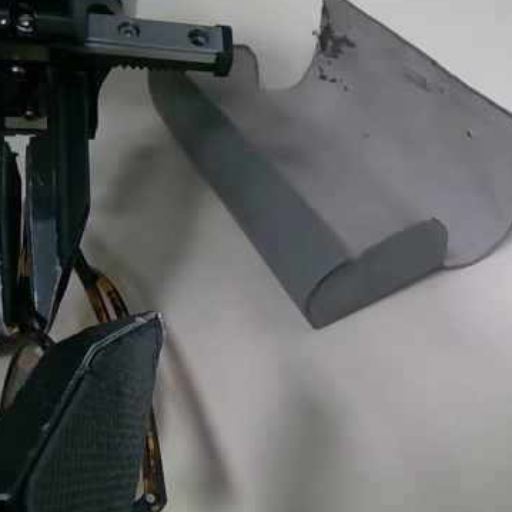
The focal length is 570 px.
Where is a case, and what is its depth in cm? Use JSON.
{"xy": [342, 170], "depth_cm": 25.7}
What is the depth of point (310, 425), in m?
0.173
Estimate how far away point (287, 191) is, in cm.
20.5
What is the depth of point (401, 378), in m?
0.186
